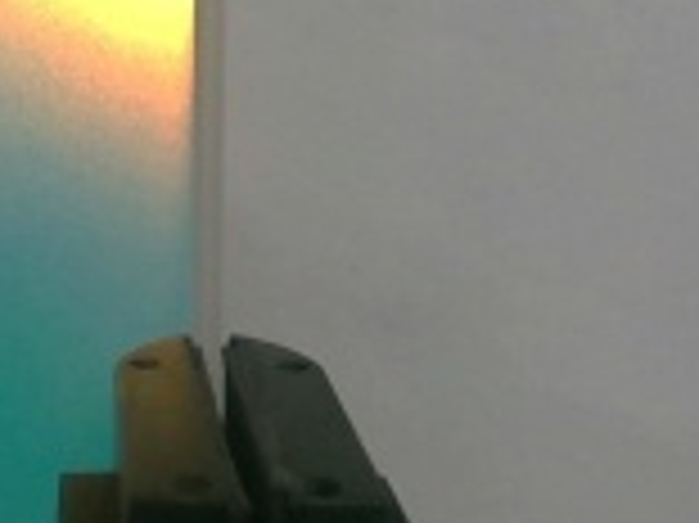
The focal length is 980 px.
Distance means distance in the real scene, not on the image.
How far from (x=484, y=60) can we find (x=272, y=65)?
0.146 feet

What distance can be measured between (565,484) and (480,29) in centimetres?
10.0

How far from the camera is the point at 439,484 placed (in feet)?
0.594

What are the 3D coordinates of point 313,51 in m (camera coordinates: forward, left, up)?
(0.222, 0.009, 0.045)

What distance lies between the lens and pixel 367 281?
0.649 feet

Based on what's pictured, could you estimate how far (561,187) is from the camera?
0.213 meters

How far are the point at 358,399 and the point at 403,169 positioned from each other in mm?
51

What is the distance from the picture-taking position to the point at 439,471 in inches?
7.18

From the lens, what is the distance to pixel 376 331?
193 mm

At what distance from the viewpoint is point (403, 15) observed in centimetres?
22.9

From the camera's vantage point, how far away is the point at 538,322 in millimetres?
198

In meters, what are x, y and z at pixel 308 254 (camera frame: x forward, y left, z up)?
(0.199, 0.009, 0.001)

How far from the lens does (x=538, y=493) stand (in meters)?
0.183

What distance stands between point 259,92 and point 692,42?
91mm

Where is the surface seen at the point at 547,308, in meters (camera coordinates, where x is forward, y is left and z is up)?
(0.200, -0.036, -0.010)

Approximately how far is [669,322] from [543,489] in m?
0.042

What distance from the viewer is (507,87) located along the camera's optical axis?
0.731 ft
